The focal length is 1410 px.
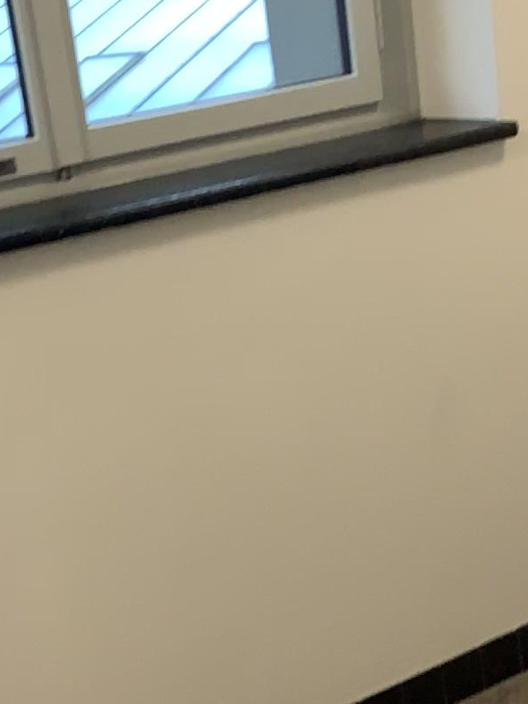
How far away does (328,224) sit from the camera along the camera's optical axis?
243cm

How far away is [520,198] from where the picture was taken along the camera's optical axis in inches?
105

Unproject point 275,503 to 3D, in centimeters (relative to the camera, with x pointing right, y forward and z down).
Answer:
(2, 247, 26)

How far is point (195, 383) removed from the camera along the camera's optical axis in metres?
2.34

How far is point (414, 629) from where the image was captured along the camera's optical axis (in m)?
2.70

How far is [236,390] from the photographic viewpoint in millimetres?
2385

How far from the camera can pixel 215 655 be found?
2459 mm

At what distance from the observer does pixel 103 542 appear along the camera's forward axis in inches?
90.5

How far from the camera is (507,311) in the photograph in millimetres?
2696

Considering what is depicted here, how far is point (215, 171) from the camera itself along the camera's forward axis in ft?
8.05
